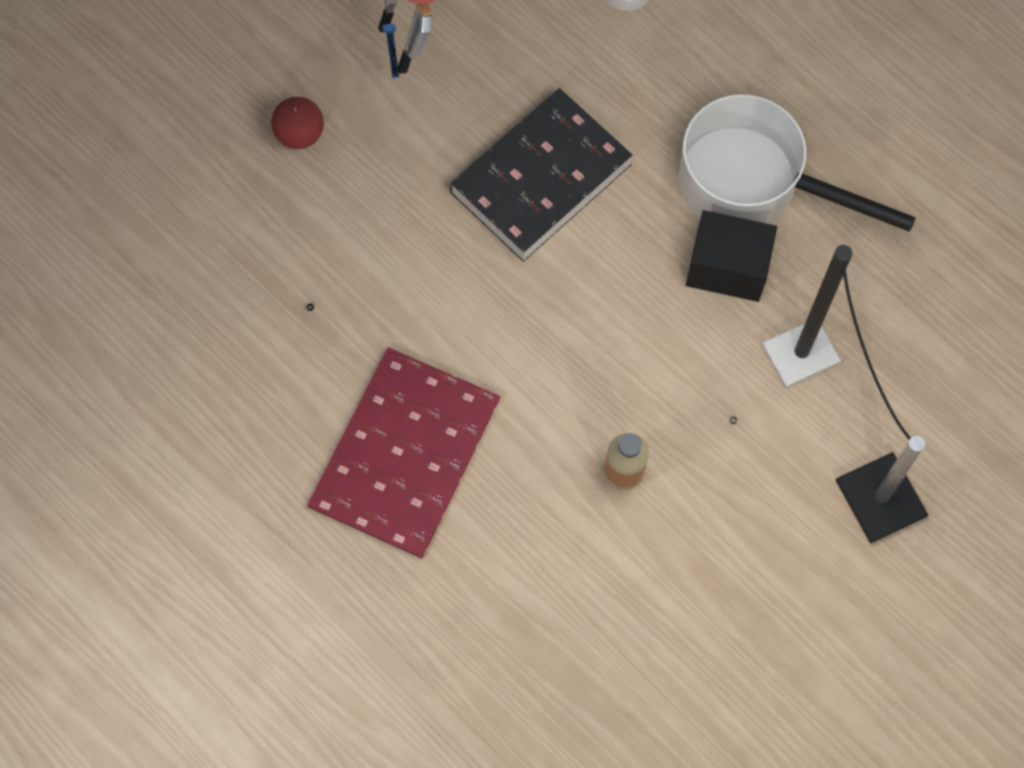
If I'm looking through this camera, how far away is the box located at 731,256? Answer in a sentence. From where the picture was taken, the box located at 731,256 is about 2.78 m away.
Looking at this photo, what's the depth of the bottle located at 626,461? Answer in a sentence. The bottle located at 626,461 is at a depth of 2.67 m.
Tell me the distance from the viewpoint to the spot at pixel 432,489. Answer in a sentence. As far as I can tell, the spot at pixel 432,489 is 2.74 m from the camera.
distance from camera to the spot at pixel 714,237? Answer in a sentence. The spot at pixel 714,237 is at a depth of 2.79 m.
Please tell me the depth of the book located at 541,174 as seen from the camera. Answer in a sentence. The depth of the book located at 541,174 is 2.88 m.
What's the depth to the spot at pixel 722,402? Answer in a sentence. The estimated depth of the spot at pixel 722,402 from the camera is 2.80 m.
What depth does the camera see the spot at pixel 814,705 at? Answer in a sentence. The camera is separated from the spot at pixel 814,705 by 2.67 m.
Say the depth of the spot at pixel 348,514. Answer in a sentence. Relative to the camera, the spot at pixel 348,514 sits at a depth of 2.73 m.
